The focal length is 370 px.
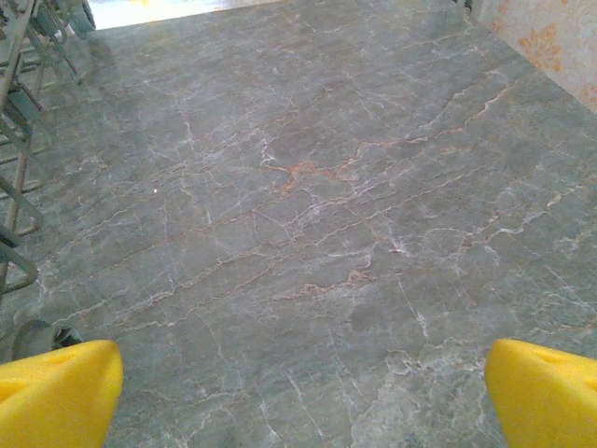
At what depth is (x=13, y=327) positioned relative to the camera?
6.83 inches

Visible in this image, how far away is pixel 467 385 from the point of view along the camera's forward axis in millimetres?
146

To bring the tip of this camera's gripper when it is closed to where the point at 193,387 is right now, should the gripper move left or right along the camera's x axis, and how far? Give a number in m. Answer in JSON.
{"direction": "left", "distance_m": 0.046}

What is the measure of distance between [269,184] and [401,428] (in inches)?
5.67

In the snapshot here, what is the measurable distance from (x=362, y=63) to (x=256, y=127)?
4.51 inches

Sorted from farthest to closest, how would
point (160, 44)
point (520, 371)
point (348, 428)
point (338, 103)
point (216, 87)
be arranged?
point (160, 44)
point (216, 87)
point (338, 103)
point (348, 428)
point (520, 371)

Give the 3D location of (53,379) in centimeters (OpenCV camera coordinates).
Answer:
(-4.9, 3.1, 7.1)

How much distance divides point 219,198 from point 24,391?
0.157 meters

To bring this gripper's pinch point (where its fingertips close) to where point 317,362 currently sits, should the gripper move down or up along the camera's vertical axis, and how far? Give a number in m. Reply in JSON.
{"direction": "down", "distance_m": 0.025}

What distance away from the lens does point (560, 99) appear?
0.258m

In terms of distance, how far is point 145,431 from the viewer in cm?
14.3

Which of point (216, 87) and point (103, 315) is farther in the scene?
point (216, 87)

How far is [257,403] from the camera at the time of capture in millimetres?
147

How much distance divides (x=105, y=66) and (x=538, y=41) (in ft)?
1.341

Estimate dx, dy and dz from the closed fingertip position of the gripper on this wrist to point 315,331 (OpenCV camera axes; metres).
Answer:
(0.006, 0.015, 0.070)

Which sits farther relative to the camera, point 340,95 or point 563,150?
point 340,95

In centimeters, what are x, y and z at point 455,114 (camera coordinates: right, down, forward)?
(10.7, -7.5, 25.4)

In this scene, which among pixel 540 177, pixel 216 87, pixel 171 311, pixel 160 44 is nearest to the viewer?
pixel 171 311

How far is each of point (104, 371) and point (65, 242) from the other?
0.147m

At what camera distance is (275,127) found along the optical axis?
0.256m

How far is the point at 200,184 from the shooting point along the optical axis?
226mm

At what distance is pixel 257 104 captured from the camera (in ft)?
0.902

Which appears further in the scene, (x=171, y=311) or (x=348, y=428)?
(x=171, y=311)

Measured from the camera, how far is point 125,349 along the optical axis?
0.164 m

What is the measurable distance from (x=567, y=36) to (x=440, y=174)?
0.751 ft

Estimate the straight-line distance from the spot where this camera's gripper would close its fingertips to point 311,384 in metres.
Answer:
0.065

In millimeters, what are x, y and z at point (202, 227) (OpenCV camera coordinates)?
(-56, 4, 205)
